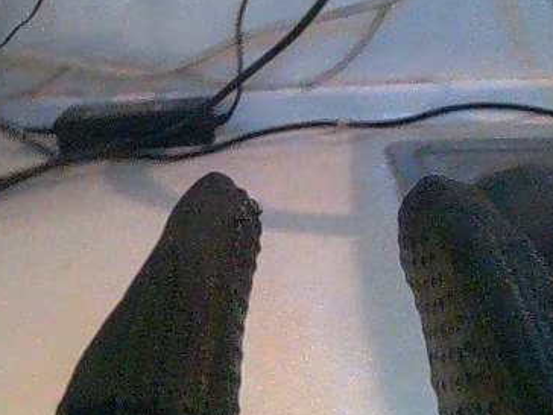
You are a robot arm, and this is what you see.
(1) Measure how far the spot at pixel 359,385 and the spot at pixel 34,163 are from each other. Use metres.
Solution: 0.383 m
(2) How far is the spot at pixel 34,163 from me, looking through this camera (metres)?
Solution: 0.519 m
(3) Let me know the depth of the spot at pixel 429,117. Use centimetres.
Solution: 56.4 cm
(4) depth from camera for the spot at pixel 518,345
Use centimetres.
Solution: 6.4 cm
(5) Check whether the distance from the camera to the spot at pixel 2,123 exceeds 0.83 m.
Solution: no
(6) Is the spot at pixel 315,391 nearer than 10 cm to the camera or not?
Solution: no
